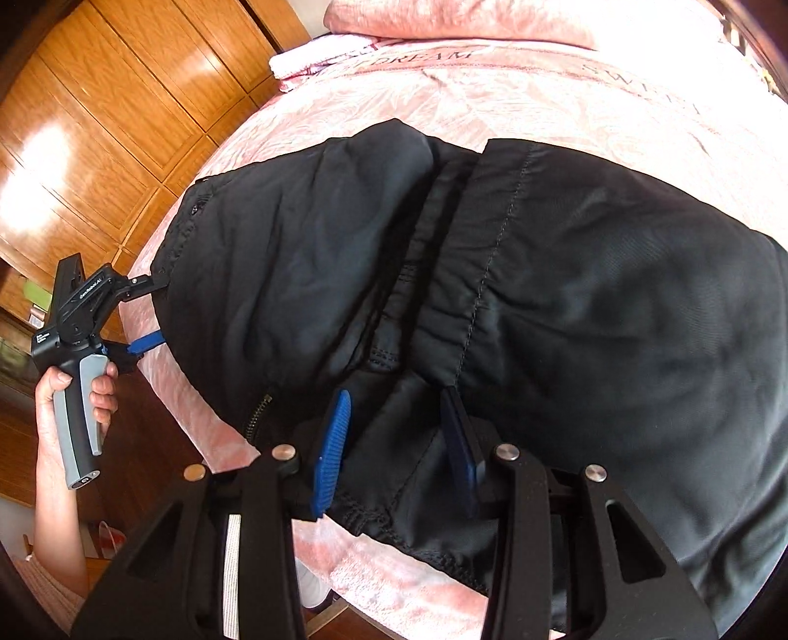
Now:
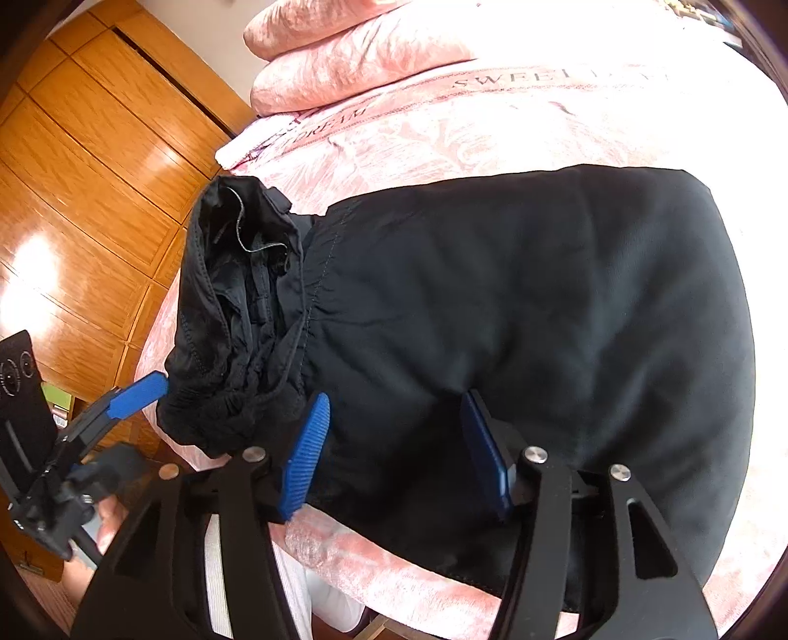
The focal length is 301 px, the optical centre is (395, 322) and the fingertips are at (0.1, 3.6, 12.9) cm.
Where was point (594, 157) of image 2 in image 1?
[732, 211]
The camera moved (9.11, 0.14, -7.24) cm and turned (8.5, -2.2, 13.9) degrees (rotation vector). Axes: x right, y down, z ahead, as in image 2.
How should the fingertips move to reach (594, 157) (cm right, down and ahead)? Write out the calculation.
Match in image 1: (732, 211)
Lens distortion: too large to triangulate
Depth ≈ 19.3 cm
Right of the camera ≈ 17.6 cm
Down from the camera ≈ -14.6 cm
Offset = (right, down, depth) − fingertips = (17.6, -14.6, 19.3) − (0.1, 3.6, 12.9) = (17.5, -18.2, 6.4) cm
If I closed now, would that point be between the fingertips? no
